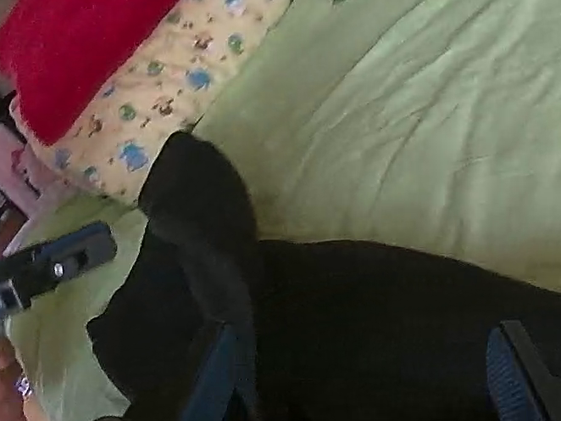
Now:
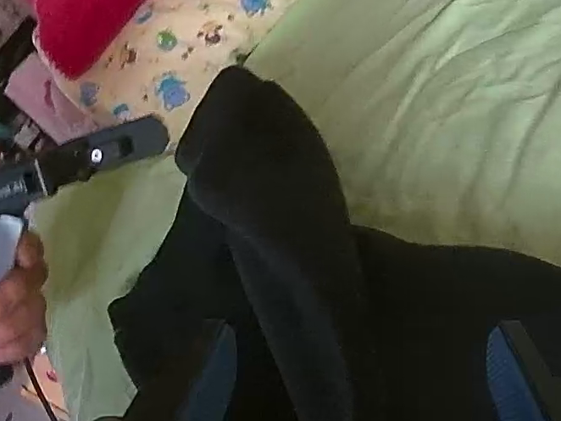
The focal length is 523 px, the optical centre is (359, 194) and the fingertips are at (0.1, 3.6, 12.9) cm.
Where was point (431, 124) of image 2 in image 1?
[324, 167]
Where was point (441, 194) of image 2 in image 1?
[328, 217]
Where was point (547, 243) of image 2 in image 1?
[394, 235]
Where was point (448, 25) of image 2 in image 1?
[344, 91]
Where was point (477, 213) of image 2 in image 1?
[351, 225]
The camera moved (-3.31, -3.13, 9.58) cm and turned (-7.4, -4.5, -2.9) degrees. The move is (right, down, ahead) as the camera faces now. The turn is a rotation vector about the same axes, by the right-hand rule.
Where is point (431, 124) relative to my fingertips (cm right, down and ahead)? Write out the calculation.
Same point in image 1: (324, 167)
Lens distortion: small
With the camera's turn undone = (324, 167) rotated by (7.4, 4.5, 2.9) degrees = (368, 98)
Shift in x = 368 − 431 = -63 px
Pixels from centre = 368 − 359 = 9 px
Depth = (focal length × move right − pixels from centre × move ahead) / shift = (523 × (-3.31) − 9 × 9.58) / (-63) = (-1731.13 − 86.22) / (-63) = -1817.35 / (-63) = 28.8 cm
Right of the camera = (x − centre x) × depth / focal length = (431 − 359) × 28.8 / 523 = 4.0 cm
Down from the camera = (y − centre y) × depth / focal length = (124 − 194) × 28.8 / 523 = -3.9 cm
Offset = (right, down, depth) − fingertips = (4.0, -3.9, 28.8) − (0.1, 3.6, 12.9) = (3.9, -7.5, 15.9) cm
If I closed now, would that point be between the fingertips? no
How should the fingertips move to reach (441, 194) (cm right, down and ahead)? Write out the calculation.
Same point in image 1: (328, 217)
Lens distortion: small
With the camera's turn undone = (328, 217) rotated by (7.4, 4.5, 2.9) degrees = (370, 149)
Shift in x = 370 − 441 = -71 px
Pixels from centre = 370 − 359 = 11 px
Depth = (focal length × move right − pixels from centre × move ahead) / shift = (523 × (-3.31) − 11 × 9.58) / (-71) = (-1731.13 − 105.38) / (-71) = -1836.51 / (-71) = 25.9 cm
Right of the camera = (x − centre x) × depth / focal length = (441 − 359) × 25.9 / 523 = 4.1 cm
Down from the camera = (y − centre y) × depth / focal length = (194 − 194) × 25.9 / 523 = 0.0 cm
Offset = (right, down, depth) − fingertips = (4.1, 0.0, 25.9) − (0.1, 3.6, 12.9) = (4.0, -3.6, 13.0) cm
If I closed now, would that point be between the fingertips? no
